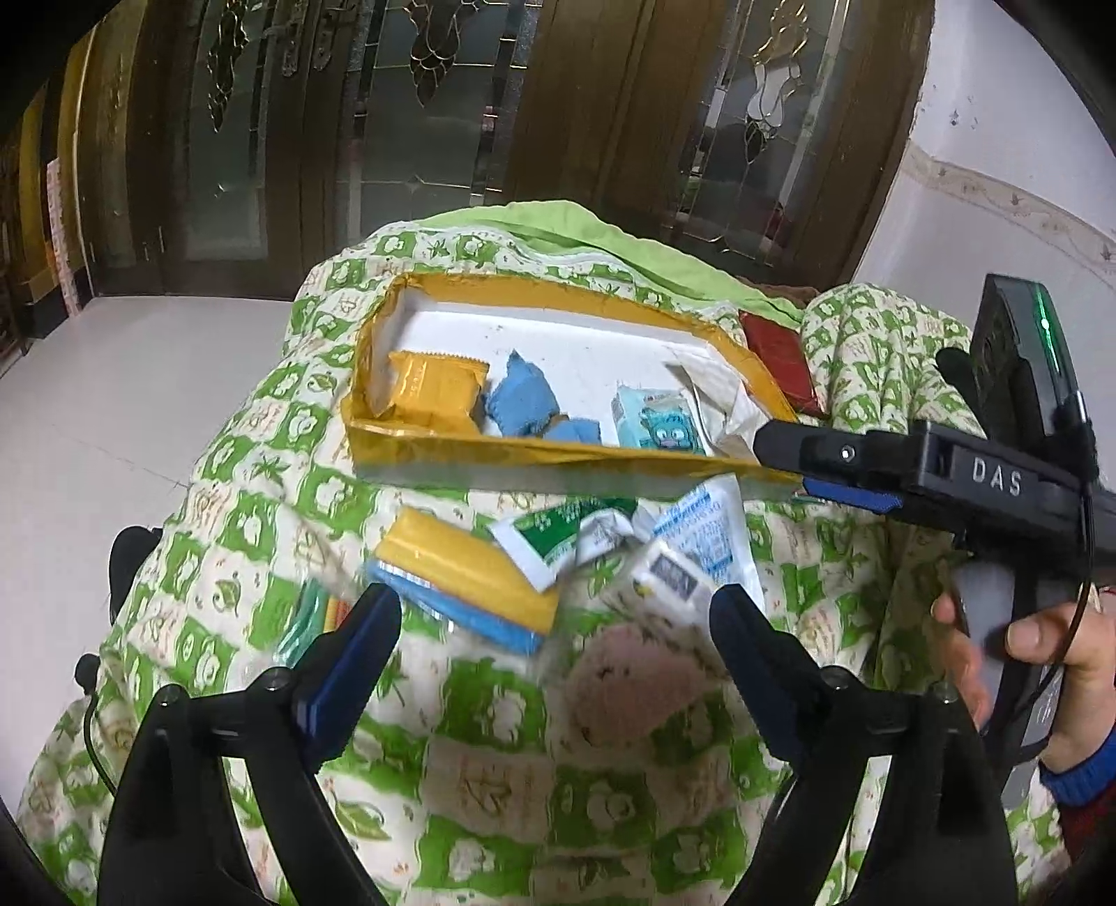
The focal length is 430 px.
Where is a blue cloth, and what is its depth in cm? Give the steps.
Pixel: (521, 404)
Opposite edges: (497, 384), (548, 420)
Size in the image = sqrt((548 - 497)^2 + (420 - 384)^2) = 62 px
Actual size: about 3.5 cm
Depth = focal length * actual size / size in the image = 430 * 3.5 / 62 = 24.3 cm
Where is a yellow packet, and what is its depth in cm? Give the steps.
Pixel: (466, 567)
Opposite edges: (390, 528), (555, 612)
Size in the image = sqrt((555 - 390)^2 + (612 - 528)^2) = 185 px
Actual size: about 8.0 cm
Depth = focal length * actual size / size in the image = 430 * 8.0 / 185 = 18.6 cm
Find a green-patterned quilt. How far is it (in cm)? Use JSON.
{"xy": [462, 791], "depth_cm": 12.6}
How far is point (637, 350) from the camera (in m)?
0.366
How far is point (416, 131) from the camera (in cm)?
83.4
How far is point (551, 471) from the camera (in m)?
0.223
